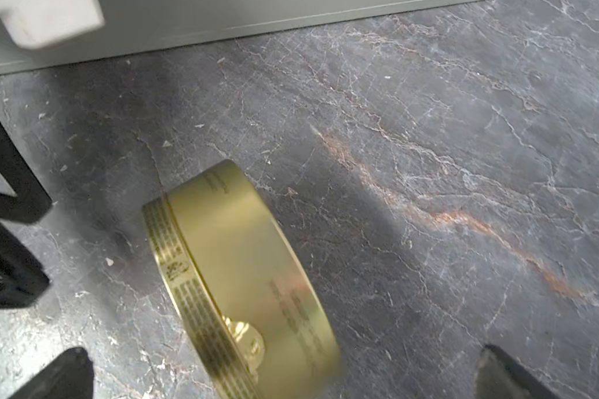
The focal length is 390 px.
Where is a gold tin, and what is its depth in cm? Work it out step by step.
Pixel: (258, 328)
Edges: (185, 329), (302, 268)
Span in the image = √((302 − 185)² + (329 − 268)²) = 132 px
Real span ≈ 4.1 cm
Depth = focal length × real span ÷ span in the image = 390 × 4.1 ÷ 132 = 12.1 cm
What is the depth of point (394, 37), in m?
0.291
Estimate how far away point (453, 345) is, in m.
0.199
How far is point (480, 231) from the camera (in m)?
0.224
